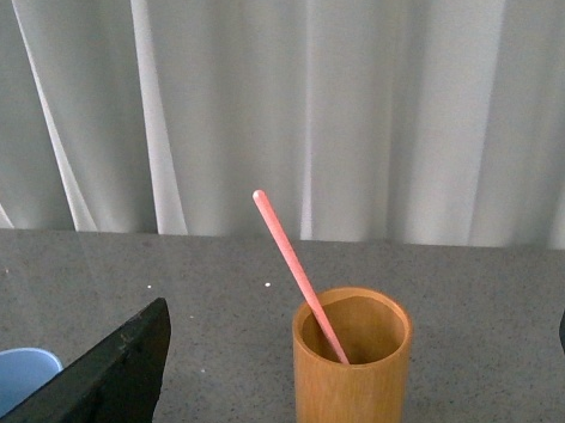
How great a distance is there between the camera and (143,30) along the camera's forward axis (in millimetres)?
509

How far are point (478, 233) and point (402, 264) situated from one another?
4.48 inches

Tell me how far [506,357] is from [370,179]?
0.863 ft

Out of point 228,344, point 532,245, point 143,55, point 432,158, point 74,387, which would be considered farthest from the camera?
point 532,245

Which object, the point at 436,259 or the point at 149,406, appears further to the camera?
the point at 436,259

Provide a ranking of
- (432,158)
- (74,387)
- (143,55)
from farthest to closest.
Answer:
(432,158), (143,55), (74,387)

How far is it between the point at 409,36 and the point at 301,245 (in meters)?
0.29

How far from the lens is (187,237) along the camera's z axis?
66.9cm

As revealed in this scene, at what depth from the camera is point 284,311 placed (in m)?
0.53

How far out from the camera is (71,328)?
1.733ft

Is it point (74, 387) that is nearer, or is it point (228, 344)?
point (74, 387)

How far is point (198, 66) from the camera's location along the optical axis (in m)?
0.54

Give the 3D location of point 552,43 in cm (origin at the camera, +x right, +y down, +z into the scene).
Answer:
(29.4, -18.4, 49.4)

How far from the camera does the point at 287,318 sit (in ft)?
1.70

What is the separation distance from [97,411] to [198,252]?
22.33 inches

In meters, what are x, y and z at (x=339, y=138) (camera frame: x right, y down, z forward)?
(0.068, -0.088, 0.566)

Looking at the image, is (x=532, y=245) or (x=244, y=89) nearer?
(x=244, y=89)

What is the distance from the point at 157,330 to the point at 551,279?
579 mm

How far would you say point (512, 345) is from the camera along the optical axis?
1.531 feet

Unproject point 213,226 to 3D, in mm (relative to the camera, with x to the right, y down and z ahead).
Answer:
(-94, 21, 667)

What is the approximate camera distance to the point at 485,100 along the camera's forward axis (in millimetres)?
513

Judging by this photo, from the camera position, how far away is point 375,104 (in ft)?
1.81

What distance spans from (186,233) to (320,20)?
1.116ft
